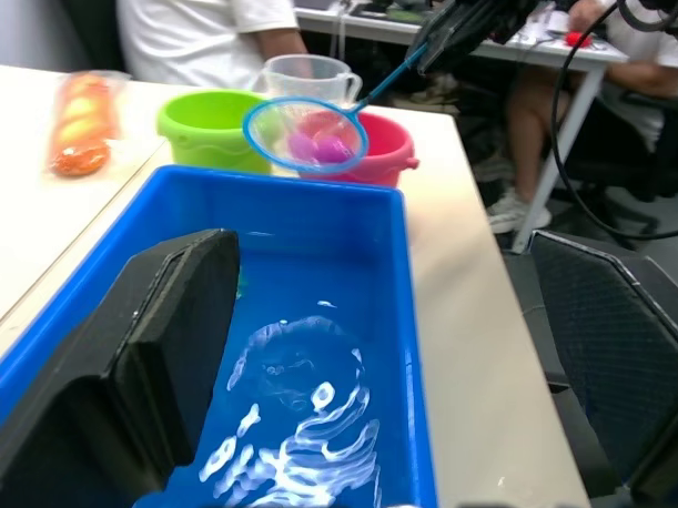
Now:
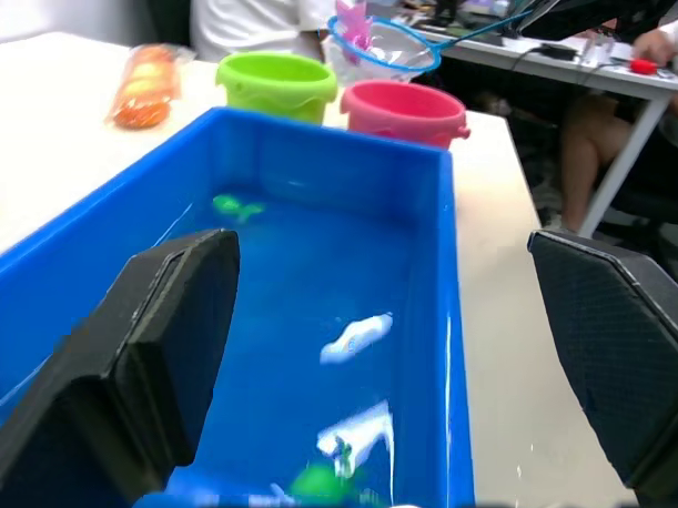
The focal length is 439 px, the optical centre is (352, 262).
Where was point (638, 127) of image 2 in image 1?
[578, 98]
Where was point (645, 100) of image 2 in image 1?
[582, 72]
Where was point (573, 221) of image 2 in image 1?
[525, 191]
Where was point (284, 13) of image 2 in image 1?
[219, 15]
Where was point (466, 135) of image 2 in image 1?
[415, 166]
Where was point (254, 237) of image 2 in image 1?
hidden
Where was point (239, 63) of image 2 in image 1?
[179, 109]
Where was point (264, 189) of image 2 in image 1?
hidden
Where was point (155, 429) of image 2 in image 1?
on the gripper
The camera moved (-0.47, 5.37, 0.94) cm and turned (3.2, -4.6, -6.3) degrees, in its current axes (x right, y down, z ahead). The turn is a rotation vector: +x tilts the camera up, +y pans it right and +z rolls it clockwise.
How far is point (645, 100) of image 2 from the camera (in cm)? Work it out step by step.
Match in image 1: (582, 72)
Lens distortion: small
With the camera's turn undone = (582, 72) rotated by (-3.2, 4.6, 6.3) degrees = (642, 121)
Disparity in y = 121 - 100 = 21 px
Pixels from centre = 121 - 262 = -141 px
Depth = (focal length * move down - pixels from centre * move ahead) / disparity = (439 * 5.37 - (-141) * 0.94) / 21 = (2357.43 - (-132.54)) / 21 = 2489.97 / 21 = 118.6 cm
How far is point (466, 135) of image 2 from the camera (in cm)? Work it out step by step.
Match in image 1: (415, 166)
Lens distortion: small
With the camera's turn undone = (415, 166) rotated by (-3.2, 4.6, 6.3) degrees = (460, 200)
Disparity in y = 200 - 135 = 65 px
Pixels from centre = 200 - 262 = -62 px
Depth = (focal length * move down - pixels from centre * move ahead) / disparity = (439 * 5.37 - (-62) * 0.94) / 65 = (2357.43 - (-58.28)) / 65 = 2415.71 / 65 = 37.2 cm
